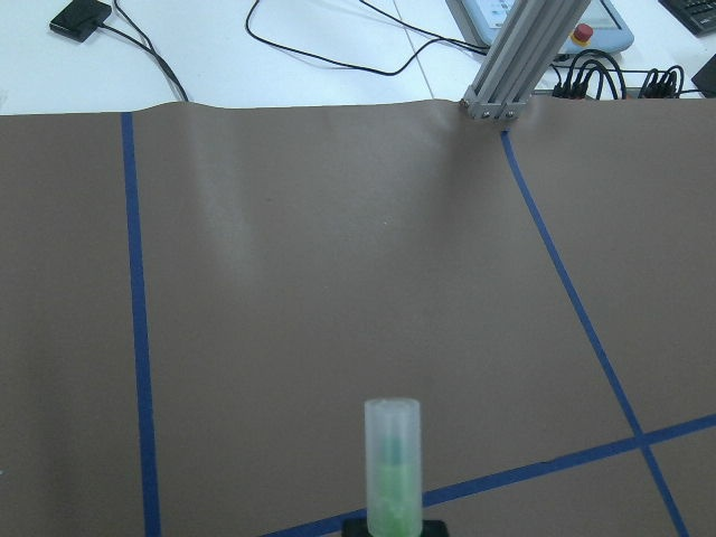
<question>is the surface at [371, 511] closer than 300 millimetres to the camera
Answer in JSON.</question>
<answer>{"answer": true}</answer>
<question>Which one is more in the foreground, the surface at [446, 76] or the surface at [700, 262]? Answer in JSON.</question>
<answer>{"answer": "surface at [700, 262]"}</answer>
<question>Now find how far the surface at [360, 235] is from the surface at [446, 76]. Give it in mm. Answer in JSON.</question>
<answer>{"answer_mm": 417}</answer>
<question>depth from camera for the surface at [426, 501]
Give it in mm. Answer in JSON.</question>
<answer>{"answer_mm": 396}</answer>
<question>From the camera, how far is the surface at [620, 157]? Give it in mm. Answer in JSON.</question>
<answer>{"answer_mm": 628}</answer>
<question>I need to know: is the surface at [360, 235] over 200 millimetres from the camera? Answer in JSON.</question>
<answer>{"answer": true}</answer>
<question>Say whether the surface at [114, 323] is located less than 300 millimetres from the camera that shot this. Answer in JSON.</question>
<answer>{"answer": false}</answer>
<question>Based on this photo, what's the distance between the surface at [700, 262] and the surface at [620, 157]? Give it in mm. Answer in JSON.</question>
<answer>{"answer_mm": 152}</answer>
